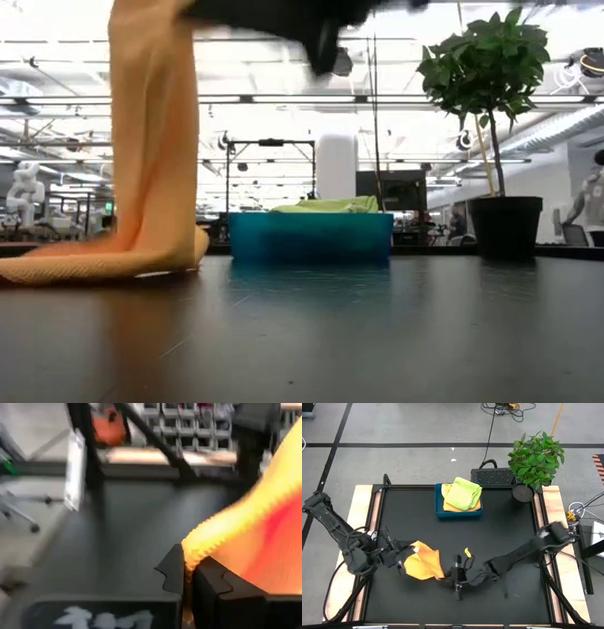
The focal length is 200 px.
Work out how much farther pixel (209,427) lies from the camera than pixel (66,464) does. I need it in cm. About 134 cm.
I'd like to know the distance between pixel (8,449) and the orange towel at (193,552). I need it in cm. About 56 cm.
Judging from the image, how far is pixel (168,476) from pixel (249,414) (cm)? About 20 cm.
Measured from the camera, is the orange towel at (193,552) farther than pixel (8,449)? Write 1 for yes and 0 for no. 0
Are the camera and pixel (249,414) more than 93 cm apart? Write 1 for yes and 0 for no. 0
Find the depth of pixel (217,581). I need it in cm. About 6 cm.
